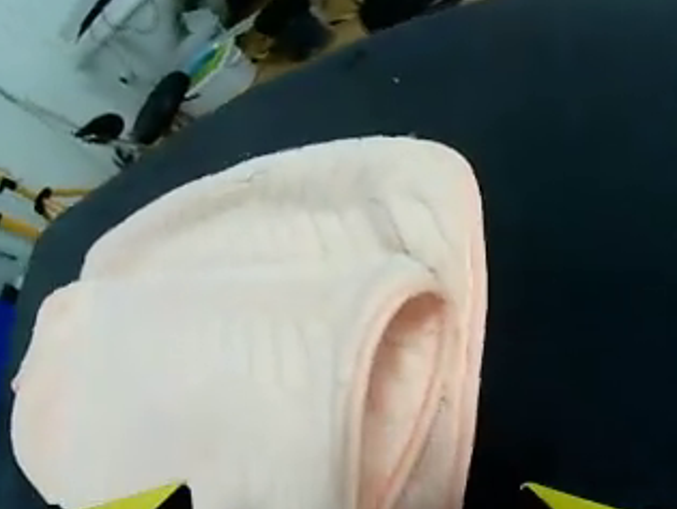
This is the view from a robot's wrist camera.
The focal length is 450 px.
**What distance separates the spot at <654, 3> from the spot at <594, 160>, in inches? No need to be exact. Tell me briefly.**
Measured in 3D, the distance from the spot at <654, 3> to the spot at <594, 160> is 4 in.

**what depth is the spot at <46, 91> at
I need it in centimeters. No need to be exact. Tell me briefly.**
The spot at <46, 91> lies at roughly 185 cm from the camera.

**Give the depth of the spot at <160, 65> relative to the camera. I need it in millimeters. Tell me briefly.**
Looking through the camera, the spot at <160, 65> is about 2284 mm away.

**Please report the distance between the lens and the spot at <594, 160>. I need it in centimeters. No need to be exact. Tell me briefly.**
The distance from the camera to the spot at <594, 160> is 15 cm.

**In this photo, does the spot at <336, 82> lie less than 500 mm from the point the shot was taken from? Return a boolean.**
true

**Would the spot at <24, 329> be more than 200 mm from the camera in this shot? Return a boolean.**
true

